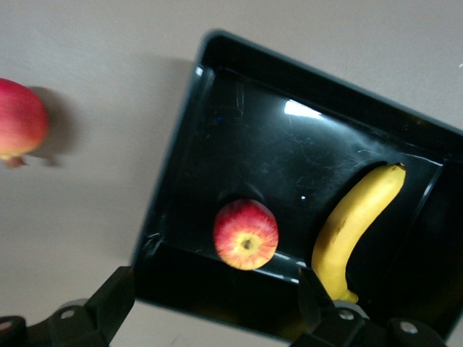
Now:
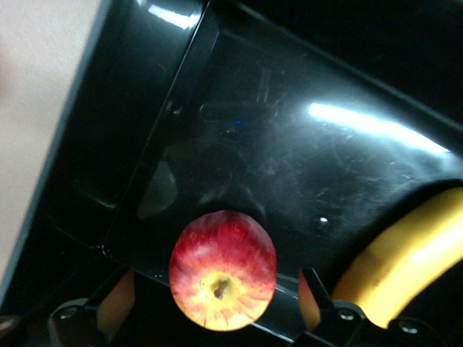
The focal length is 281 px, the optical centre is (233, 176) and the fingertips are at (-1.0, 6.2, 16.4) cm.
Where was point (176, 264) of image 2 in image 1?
[220, 233]
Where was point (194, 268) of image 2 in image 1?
[231, 233]
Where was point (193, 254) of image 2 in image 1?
[229, 225]
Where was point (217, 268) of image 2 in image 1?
[244, 231]
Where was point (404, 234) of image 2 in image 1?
[351, 199]
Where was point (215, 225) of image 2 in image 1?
[239, 207]
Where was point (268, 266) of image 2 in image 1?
[273, 226]
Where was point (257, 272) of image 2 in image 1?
[267, 230]
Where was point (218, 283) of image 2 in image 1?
[245, 241]
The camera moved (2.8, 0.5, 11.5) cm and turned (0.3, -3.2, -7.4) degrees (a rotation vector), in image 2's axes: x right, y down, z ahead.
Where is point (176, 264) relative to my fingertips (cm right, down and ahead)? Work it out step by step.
In image 1: (220, 233)
Lens distortion: small
Corrected for the turn = (220, 233) rotated by (-0.3, 3.2, 7.4) degrees = (228, 233)
Disparity in x = 228 - 176 = 52 px
Pixels from centre = 228 - 233 = -5 px
Depth = (focal length * move right - pixels from centre * move ahead) / disparity = (281 * 2.8 - (-5) * 11.5) / 52 = (786.8 - (-57.5)) / 52 = 844.3 / 52 = 16.2 cm
Right of the camera = (x - centre x) * depth / focal length = (176 - 233) * 16.2 / 281 = -3.3 cm
Down from the camera = (y - centre y) * depth / focal length = (264 - 176) * 16.2 / 281 = 5.1 cm
Offset = (right, down, depth) - fingertips = (-3.3, 5.1, 16.2) - (-1.0, 6.2, 16.4) = (-2.3, -1.1, -0.2) cm
Between the fingers? maybe
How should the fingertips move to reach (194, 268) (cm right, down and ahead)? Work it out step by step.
In image 1: (231, 233)
Lens distortion: small
Corrected for the turn = (231, 233) rotated by (-0.3, 3.2, 7.4) degrees = (239, 235)
Disparity in x = 239 - 194 = 45 px
Pixels from centre = 239 - 233 = 6 px
Depth = (focal length * move right - pixels from centre * move ahead) / disparity = (281 * 2.8 - 6 * 11.5) / 45 = (786.8 - 69) / 45 = 717.8 / 45 = 16.0 cm
Right of the camera = (x - centre x) * depth / focal length = (194 - 233) * 16.0 / 281 = -2.2 cm
Down from the camera = (y - centre y) * depth / focal length = (268 - 176) * 16.0 / 281 = 5.2 cm
Offset = (right, down, depth) - fingertips = (-2.2, 5.2, 16.0) - (-1.0, 6.2, 16.4) = (-1.2, -1.0, -0.4) cm
Between the fingers? maybe
